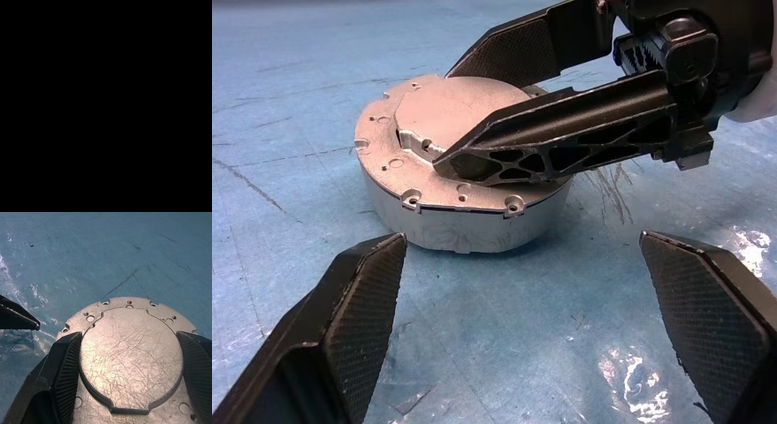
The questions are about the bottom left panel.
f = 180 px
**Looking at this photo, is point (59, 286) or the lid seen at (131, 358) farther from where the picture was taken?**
I'd go with point (59, 286).

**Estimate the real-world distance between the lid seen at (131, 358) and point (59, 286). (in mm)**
Roughly 120 mm in a straight line.

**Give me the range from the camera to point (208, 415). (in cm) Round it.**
I'd estimate 7 cm.

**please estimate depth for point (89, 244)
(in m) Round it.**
It's roughly 0.23 m from the lens.

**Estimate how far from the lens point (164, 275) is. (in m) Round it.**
Looks like 0.21 m.

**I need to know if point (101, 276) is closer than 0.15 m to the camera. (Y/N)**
N.

